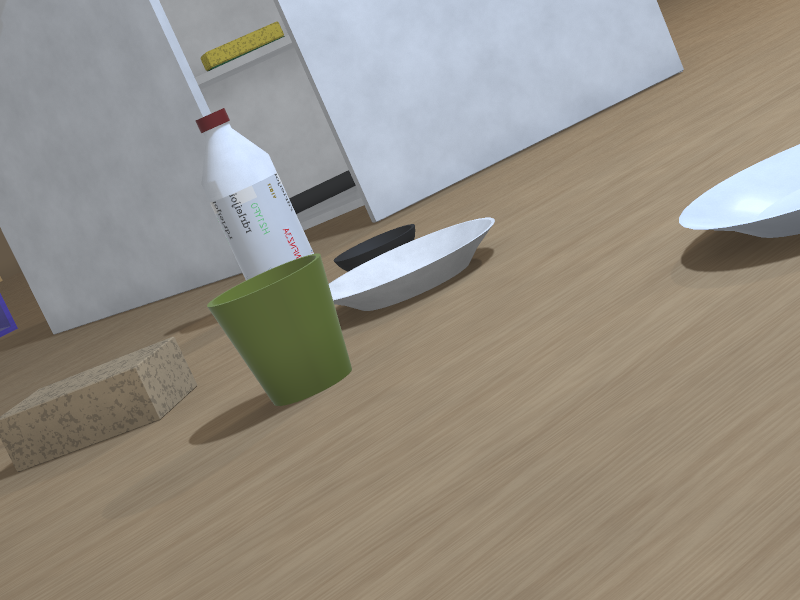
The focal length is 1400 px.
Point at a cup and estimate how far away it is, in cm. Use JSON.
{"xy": [286, 329], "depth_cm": 85.4}
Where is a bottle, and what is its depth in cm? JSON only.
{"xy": [249, 199], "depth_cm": 129.2}
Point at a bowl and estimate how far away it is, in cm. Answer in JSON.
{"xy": [354, 261], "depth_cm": 121.4}
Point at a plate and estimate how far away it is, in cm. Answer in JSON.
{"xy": [408, 262], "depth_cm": 114.3}
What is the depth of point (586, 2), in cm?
166.5
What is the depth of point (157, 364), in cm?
103.0
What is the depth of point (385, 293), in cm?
103.1
